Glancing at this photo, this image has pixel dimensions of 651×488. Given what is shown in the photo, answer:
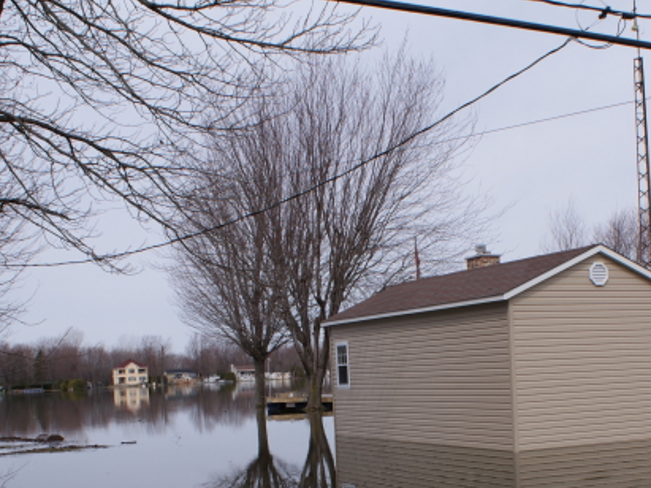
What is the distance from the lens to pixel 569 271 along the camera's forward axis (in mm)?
14837

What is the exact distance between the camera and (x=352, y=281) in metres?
29.0

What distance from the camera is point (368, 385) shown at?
1906cm

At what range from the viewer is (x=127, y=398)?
56.4 meters

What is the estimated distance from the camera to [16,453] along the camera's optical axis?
20.6 meters

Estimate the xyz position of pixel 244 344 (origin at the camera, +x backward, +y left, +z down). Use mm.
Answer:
(-34509, 3233, 4108)

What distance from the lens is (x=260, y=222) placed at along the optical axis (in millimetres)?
27422

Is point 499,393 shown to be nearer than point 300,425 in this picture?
Yes

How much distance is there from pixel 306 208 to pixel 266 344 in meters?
8.54

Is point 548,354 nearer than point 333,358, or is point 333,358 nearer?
point 548,354

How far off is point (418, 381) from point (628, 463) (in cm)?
525

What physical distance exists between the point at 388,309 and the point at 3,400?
4913 cm

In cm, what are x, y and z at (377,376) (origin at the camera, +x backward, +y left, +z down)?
(-1861, -118, 296)

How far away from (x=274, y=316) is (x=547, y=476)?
21529 mm

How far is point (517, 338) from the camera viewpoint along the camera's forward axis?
1404 centimetres

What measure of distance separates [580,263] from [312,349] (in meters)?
16.9

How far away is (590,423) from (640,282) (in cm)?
298

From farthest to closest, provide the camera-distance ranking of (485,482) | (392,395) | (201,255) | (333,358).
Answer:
(333,358) → (392,395) → (485,482) → (201,255)

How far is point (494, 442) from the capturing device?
1429 cm

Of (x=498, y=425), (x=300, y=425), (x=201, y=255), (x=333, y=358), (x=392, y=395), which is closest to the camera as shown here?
(x=201, y=255)

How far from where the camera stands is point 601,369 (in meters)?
14.9

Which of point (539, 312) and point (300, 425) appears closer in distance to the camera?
point (539, 312)

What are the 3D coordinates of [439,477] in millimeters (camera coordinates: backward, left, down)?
(-12366, -1715, 3506)
